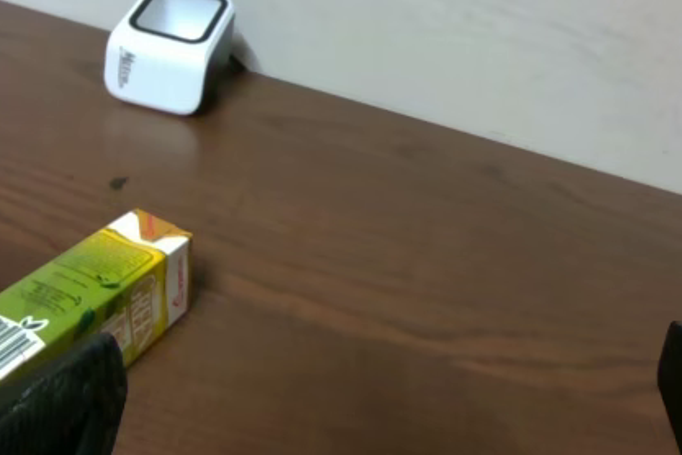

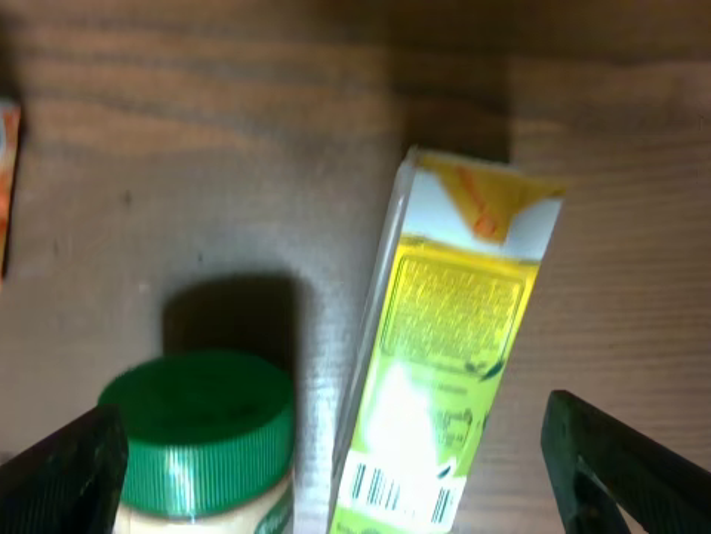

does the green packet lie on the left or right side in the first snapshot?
Left

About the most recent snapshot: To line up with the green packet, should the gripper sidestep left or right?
Right

